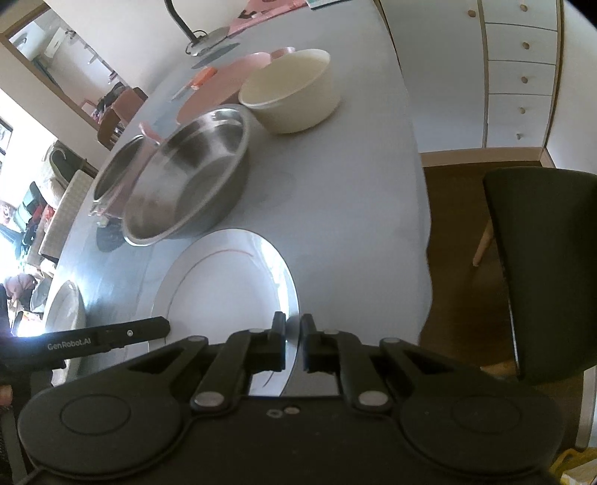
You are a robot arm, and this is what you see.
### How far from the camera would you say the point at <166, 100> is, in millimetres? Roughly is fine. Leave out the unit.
627

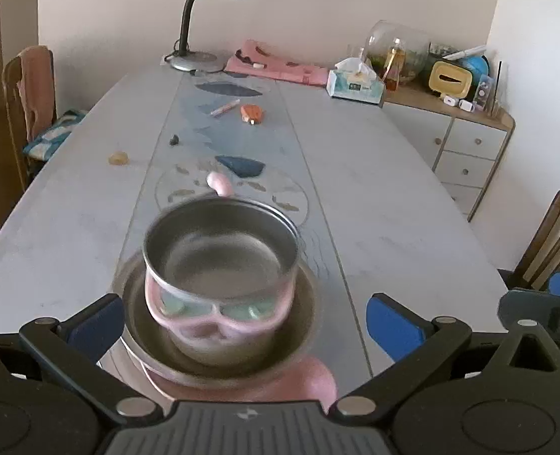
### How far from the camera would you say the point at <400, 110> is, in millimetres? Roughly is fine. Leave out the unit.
1159

